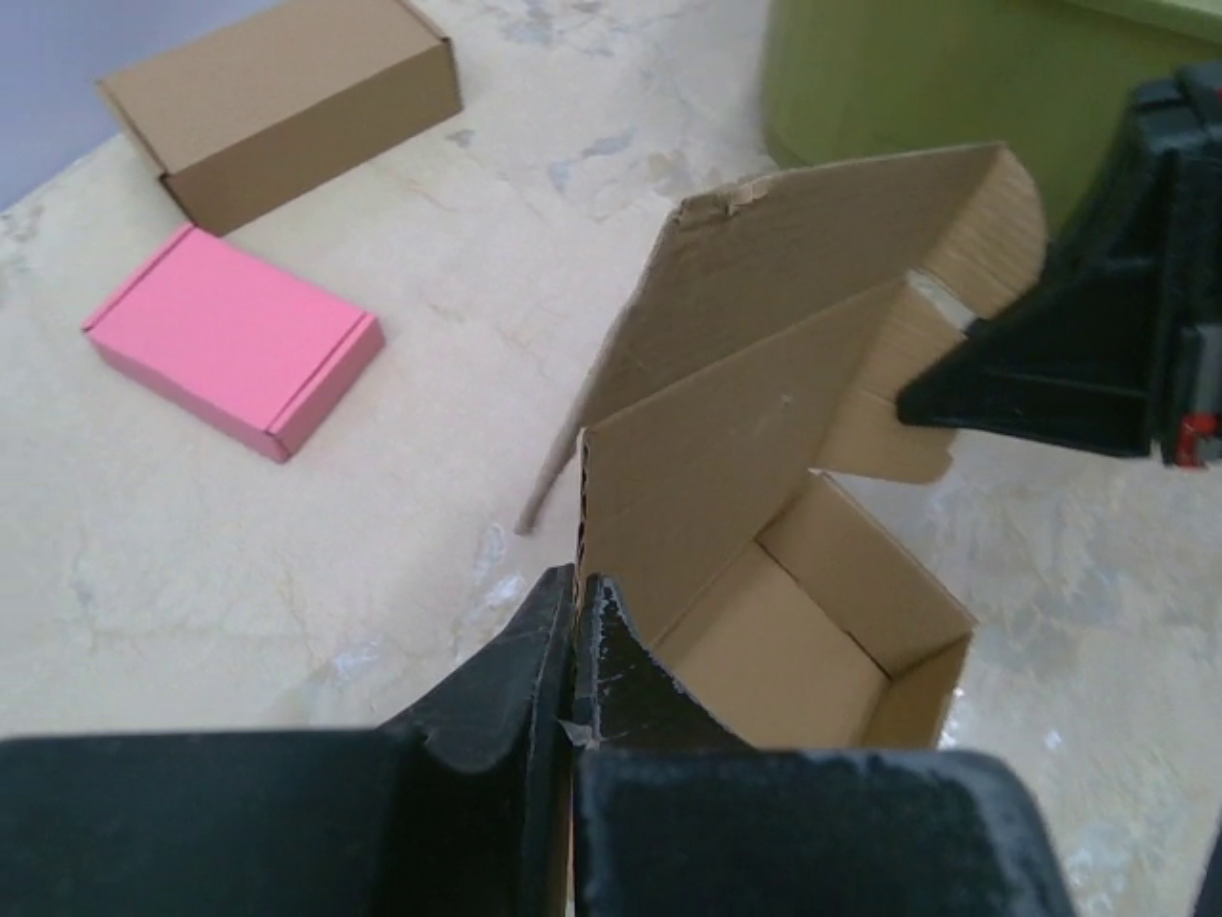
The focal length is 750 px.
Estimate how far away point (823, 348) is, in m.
0.220
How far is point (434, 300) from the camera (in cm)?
41.8
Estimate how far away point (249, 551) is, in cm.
35.3
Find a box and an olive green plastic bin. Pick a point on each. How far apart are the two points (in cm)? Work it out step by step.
Box: at (226, 335), depth ≈ 37.5 cm
Olive green plastic bin: at (867, 77), depth ≈ 37.3 cm
Offset across the image ≈ 35.0 cm
Depth offset = 37.5 - 37.3 = 0.2 cm
Straight-line distance = sqrt(offset across the image^2 + depth offset^2) = sqrt(35.0^2 + 0.2^2) = 35.0 cm
